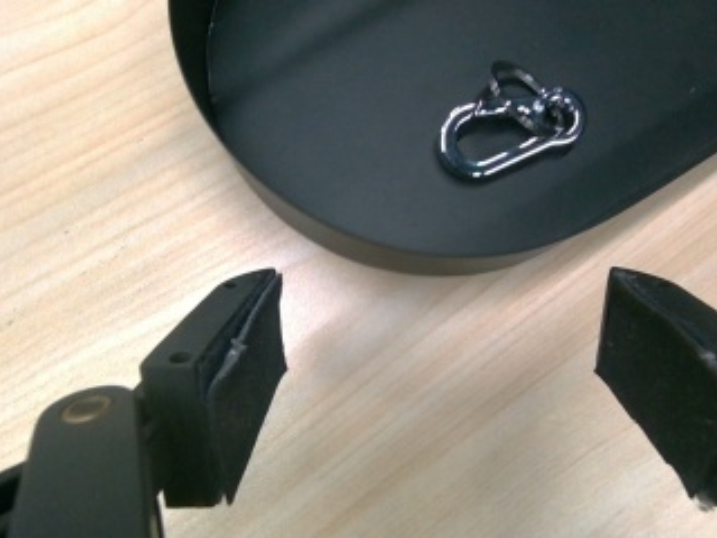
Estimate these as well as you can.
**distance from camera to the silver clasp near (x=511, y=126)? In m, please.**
Roughly 0.157 m

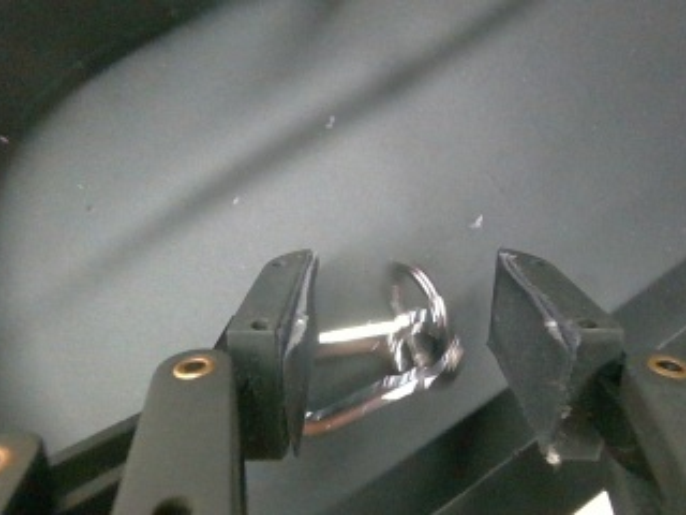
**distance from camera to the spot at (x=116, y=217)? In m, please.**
Roughly 0.122 m

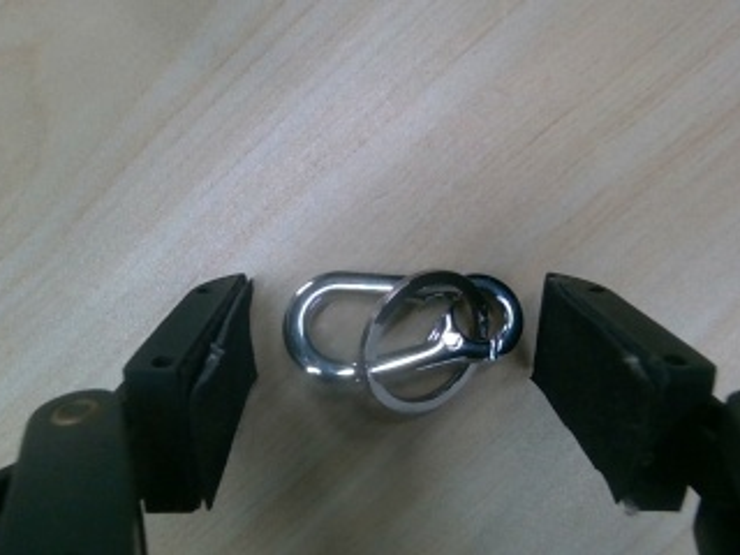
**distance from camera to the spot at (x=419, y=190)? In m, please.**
Roughly 0.112 m

